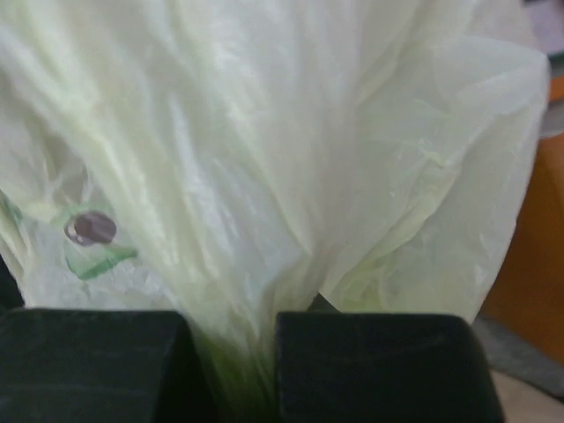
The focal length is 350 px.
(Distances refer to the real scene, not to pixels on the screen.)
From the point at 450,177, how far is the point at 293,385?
0.248m

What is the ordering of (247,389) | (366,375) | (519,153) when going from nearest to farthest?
(366,375) → (247,389) → (519,153)

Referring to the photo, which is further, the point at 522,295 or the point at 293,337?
the point at 522,295

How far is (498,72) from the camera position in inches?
9.43

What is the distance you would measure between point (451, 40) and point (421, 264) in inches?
6.40

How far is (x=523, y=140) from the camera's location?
0.760 feet

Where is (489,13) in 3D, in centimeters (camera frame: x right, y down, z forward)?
(14.2, -13.8, 24.2)

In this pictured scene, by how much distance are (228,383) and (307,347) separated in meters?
0.031

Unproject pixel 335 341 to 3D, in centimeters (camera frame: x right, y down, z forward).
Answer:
(0.4, 1.2, 3.2)

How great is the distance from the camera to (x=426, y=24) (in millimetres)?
240

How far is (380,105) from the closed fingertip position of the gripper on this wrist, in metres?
0.155

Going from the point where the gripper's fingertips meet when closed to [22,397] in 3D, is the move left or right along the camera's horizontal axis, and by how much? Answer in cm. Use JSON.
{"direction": "left", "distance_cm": 1.8}

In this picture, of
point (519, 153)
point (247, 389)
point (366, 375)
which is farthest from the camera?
point (519, 153)

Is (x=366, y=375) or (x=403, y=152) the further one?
(x=403, y=152)

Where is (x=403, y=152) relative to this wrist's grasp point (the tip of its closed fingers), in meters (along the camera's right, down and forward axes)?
(0.088, -0.060, 0.099)

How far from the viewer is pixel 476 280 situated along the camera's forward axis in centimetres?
24.2

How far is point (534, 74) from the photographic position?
0.231 meters

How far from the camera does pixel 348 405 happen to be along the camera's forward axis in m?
0.029

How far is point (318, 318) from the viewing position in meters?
0.034

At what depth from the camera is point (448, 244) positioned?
0.250m

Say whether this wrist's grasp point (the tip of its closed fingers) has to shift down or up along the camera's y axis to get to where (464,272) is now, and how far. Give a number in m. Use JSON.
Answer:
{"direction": "down", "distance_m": 0.026}

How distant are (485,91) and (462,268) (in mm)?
126

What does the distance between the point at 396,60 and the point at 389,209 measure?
0.105 metres

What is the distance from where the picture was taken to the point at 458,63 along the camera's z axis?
24.4cm

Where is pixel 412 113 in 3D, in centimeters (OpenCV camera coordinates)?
(8.9, -6.9, 24.8)

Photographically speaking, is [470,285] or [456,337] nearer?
[456,337]

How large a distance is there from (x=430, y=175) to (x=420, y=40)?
0.096 m
